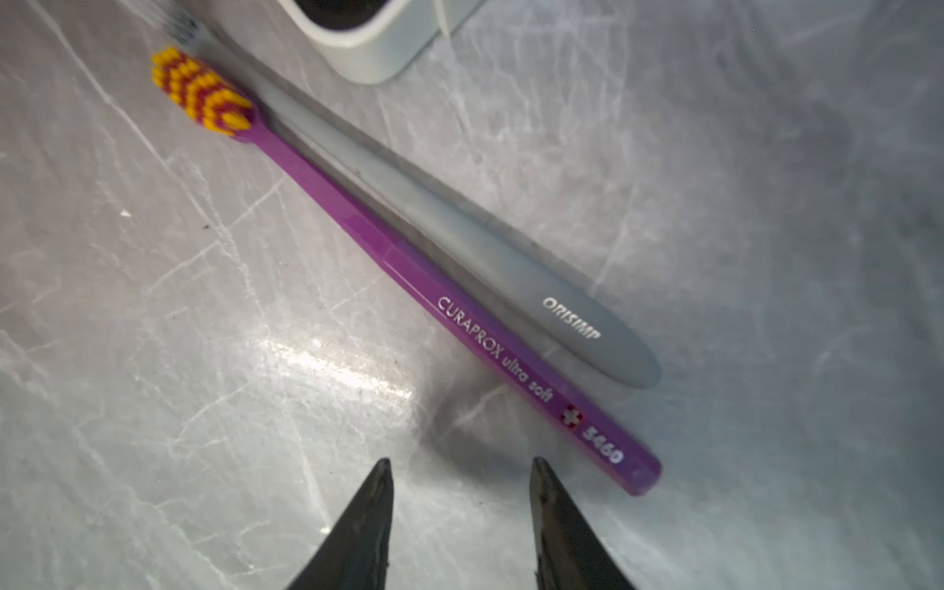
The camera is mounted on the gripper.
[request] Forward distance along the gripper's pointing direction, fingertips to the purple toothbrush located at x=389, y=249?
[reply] I'd say 1.3 in.
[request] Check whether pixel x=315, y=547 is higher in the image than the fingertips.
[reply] No.
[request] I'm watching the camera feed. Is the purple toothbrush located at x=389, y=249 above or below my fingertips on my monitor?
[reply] The purple toothbrush located at x=389, y=249 appears above the fingertips in the image.
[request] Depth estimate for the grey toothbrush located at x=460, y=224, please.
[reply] Roughly 4.0 in from the viewpoint.
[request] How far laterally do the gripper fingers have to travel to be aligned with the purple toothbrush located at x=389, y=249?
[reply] I'd say 0.9 in left.
